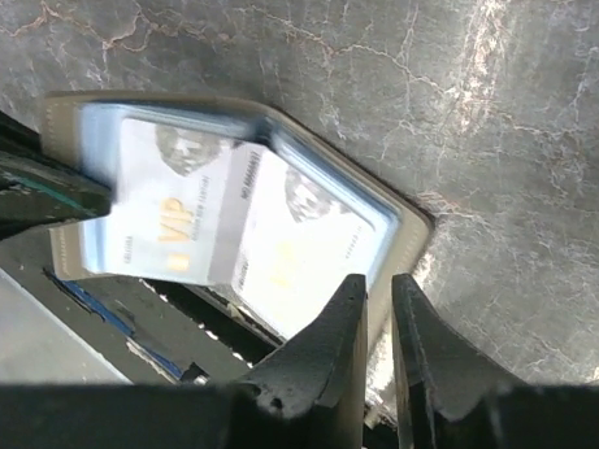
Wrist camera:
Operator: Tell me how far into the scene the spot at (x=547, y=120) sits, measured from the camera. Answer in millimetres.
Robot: 152 millimetres
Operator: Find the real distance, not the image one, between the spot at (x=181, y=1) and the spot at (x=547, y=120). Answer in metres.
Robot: 0.155 metres
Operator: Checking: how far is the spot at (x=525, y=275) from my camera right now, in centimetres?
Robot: 17.8 centimetres
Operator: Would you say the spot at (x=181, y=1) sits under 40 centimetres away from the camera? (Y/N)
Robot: Y
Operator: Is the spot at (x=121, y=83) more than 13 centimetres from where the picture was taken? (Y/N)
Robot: Y
